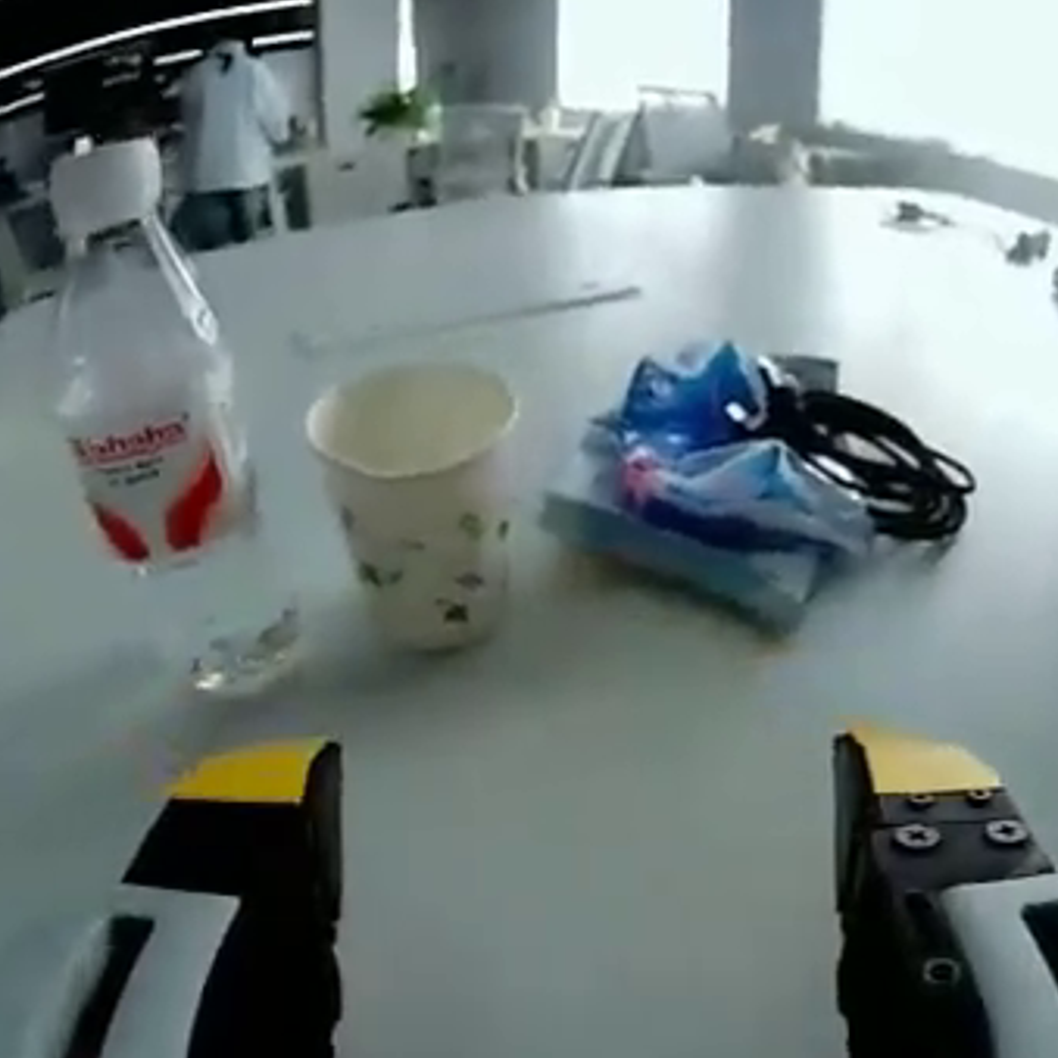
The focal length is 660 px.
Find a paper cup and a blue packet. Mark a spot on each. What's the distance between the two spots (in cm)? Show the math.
Paper cup: at (413, 500), depth ≈ 17.8 cm
Blue packet: at (706, 479), depth ≈ 24.3 cm
Offset in the image plane ≈ 9.4 cm
Depth offset = 24.3 − 17.8 = 6.5 cm
Straight-line distance = √(offset in the image plane² + depth offset²) = √(9.4² + 6.5²) = 11.4 cm
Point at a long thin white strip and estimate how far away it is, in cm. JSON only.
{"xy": [460, 316], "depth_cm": 52.6}
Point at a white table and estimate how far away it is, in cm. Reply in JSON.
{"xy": [538, 731], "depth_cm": 19.5}
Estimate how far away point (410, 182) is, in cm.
302.5
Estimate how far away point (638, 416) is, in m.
0.32
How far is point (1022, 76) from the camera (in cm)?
162.6
